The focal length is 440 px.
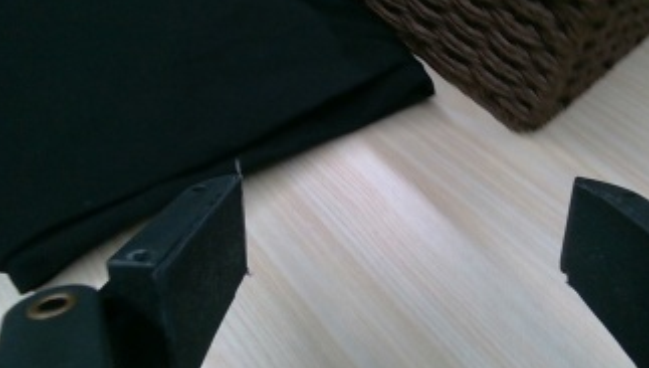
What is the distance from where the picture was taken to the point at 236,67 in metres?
0.209

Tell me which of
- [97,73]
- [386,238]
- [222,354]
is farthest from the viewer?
[97,73]

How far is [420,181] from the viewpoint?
204 mm

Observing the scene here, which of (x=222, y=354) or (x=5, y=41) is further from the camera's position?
(x=5, y=41)

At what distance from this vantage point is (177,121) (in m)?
0.196

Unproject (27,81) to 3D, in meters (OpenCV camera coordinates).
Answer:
(-0.137, -0.048, 0.211)

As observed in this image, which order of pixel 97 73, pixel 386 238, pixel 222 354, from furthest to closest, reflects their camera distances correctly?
pixel 97 73 → pixel 386 238 → pixel 222 354

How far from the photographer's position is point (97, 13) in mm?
229

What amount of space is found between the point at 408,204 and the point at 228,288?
12.3 centimetres

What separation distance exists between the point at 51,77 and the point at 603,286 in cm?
23.3

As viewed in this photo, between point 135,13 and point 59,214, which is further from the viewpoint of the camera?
point 135,13

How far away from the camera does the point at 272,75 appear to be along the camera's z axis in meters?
0.208

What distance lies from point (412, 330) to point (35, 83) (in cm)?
20.0

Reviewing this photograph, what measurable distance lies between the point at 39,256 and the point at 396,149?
0.507 feet

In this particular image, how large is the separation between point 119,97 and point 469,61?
170mm

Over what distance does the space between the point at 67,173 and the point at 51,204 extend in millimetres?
14

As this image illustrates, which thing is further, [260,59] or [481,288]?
[260,59]

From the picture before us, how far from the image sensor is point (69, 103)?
0.203m

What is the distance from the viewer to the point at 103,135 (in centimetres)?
19.3

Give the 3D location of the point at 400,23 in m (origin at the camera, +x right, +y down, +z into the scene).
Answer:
(0.044, -0.093, 0.246)

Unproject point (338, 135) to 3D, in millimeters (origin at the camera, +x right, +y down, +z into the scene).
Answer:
(7, -24, 216)

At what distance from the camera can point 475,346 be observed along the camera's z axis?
164 mm

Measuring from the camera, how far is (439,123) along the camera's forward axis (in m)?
0.224
